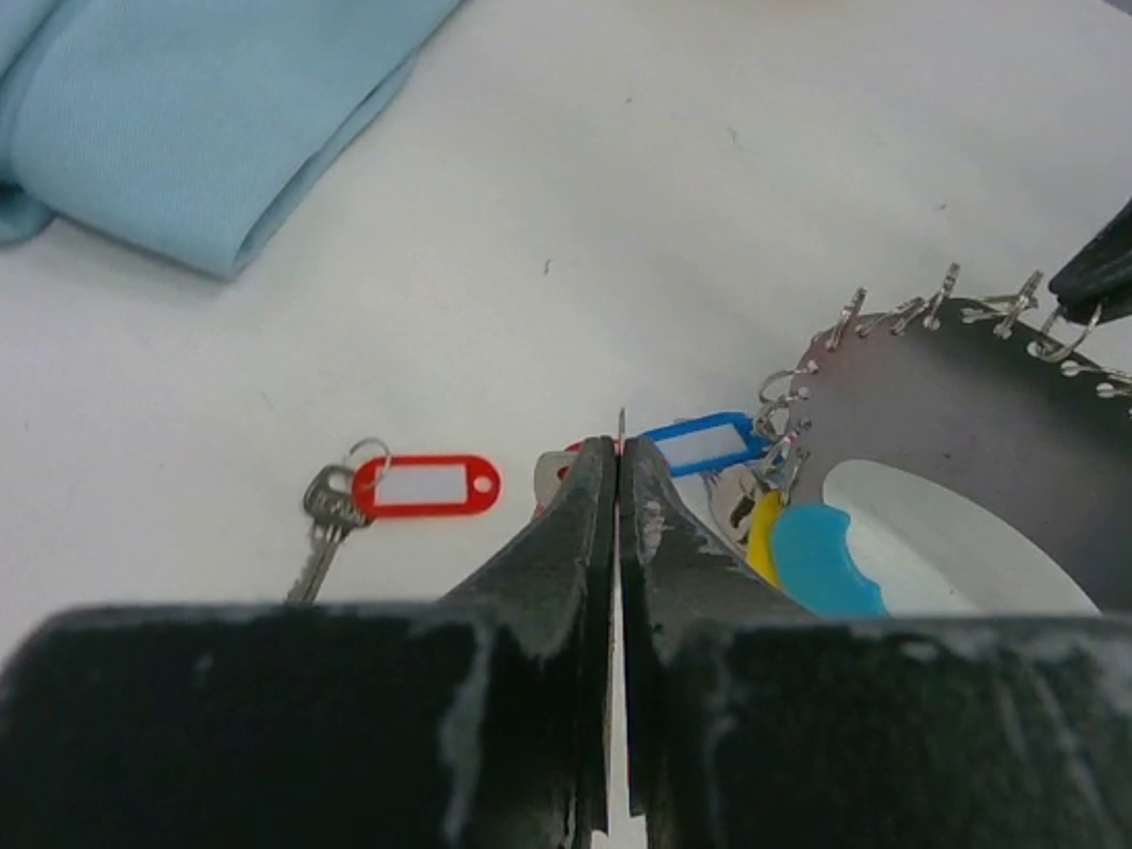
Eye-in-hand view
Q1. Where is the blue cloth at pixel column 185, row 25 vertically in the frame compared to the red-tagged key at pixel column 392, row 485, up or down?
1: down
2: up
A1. 2

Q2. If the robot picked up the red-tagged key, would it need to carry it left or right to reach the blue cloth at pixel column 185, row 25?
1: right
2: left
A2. 2

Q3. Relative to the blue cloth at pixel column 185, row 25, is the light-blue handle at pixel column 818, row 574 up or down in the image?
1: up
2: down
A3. 2

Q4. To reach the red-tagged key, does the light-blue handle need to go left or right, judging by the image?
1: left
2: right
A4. 1

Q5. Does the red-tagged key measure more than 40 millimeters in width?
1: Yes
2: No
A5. 2

